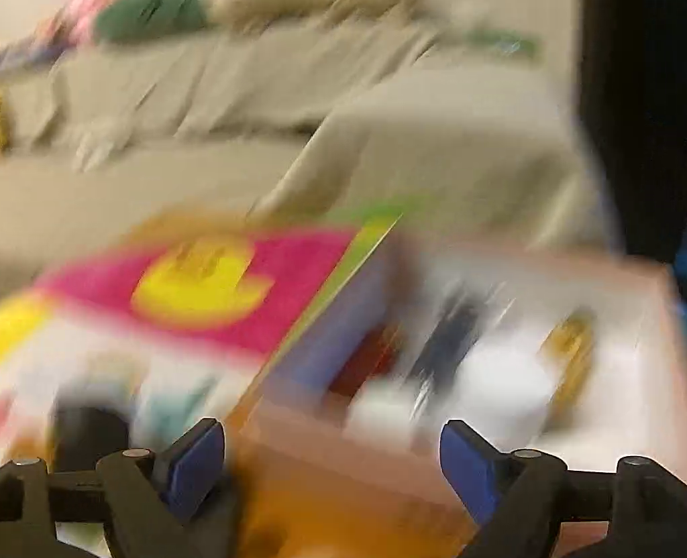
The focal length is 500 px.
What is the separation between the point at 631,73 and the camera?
0.68m

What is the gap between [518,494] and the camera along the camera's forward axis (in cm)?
7.7

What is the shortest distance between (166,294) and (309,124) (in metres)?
0.78

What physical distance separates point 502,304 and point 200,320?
22.6cm

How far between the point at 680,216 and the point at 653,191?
130 millimetres

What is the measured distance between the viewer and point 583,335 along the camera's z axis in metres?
0.30

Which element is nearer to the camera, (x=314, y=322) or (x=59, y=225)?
(x=314, y=322)

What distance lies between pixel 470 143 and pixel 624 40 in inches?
18.41

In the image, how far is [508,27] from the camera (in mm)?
1094

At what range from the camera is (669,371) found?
0.749ft

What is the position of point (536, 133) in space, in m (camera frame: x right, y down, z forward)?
(0.177, -0.135, 0.423)

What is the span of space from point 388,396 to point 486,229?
0.25 meters

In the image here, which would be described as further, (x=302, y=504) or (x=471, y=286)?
(x=471, y=286)

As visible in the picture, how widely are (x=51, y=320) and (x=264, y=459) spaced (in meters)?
0.26

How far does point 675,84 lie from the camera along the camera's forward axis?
72.4 centimetres

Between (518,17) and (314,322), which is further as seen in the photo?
(518,17)

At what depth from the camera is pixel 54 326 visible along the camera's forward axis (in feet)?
1.18

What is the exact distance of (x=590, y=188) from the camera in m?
0.41

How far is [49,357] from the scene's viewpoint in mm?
326

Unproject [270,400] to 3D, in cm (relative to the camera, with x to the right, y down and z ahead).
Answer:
(-3.1, 5.2, 21.0)

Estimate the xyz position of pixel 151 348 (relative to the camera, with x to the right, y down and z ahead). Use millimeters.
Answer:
(-138, 49, 339)

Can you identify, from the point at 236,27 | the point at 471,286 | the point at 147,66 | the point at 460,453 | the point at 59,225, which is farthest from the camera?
the point at 147,66

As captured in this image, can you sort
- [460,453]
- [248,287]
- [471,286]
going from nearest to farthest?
1. [460,453]
2. [471,286]
3. [248,287]
